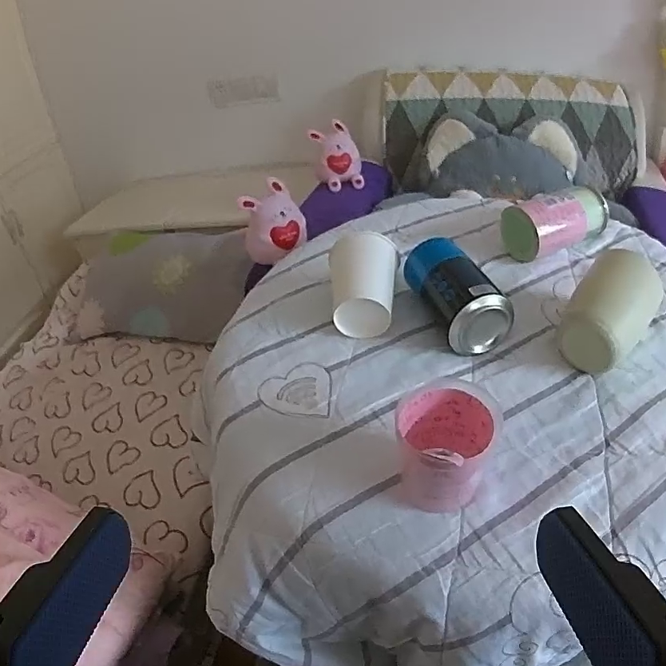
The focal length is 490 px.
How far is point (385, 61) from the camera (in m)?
1.212
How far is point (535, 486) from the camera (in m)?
0.313
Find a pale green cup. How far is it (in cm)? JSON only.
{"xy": [613, 308], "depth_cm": 35.0}
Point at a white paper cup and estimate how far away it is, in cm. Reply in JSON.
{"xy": [362, 284], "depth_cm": 43.0}
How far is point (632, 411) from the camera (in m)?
0.339
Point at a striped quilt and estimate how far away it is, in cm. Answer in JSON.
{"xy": [621, 452], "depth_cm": 31.5}
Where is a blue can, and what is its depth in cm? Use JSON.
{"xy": [457, 304], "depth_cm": 39.2}
